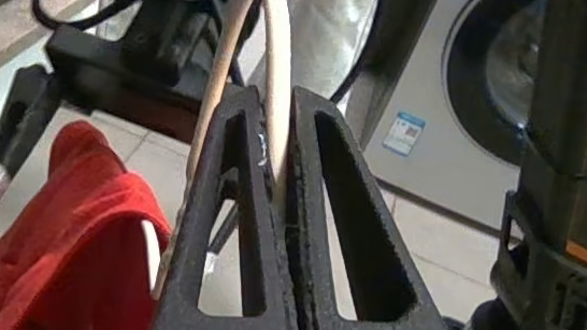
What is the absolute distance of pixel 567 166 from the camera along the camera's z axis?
20.30 inches

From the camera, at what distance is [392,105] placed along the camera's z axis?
5.288 ft

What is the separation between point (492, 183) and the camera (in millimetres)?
1658

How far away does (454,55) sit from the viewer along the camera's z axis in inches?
59.08

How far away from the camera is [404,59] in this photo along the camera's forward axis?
1.557m

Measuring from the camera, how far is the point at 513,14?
1432 millimetres

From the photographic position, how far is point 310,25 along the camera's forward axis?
875mm

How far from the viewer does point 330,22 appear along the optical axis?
87.0 centimetres

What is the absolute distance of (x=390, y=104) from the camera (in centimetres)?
161.4
